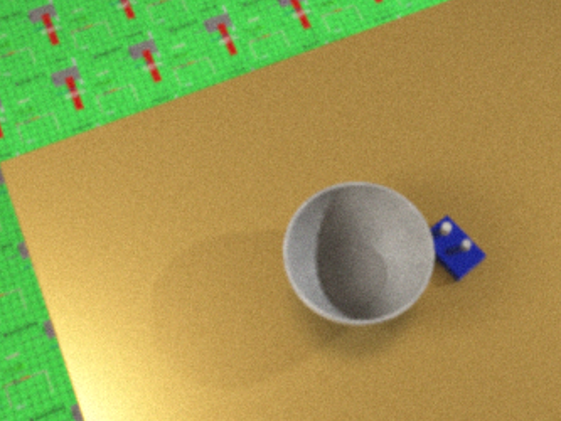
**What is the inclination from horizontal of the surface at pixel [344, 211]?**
60°

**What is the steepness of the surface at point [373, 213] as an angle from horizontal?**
60°

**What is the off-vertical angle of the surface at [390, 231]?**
35°

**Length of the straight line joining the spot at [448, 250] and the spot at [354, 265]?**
11.8 centimetres

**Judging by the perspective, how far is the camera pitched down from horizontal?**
67°

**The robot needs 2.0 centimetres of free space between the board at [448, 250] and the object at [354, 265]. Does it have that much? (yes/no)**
yes

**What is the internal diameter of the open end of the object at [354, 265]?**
16.7 centimetres

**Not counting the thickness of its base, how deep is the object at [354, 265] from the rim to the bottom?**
8.1 centimetres

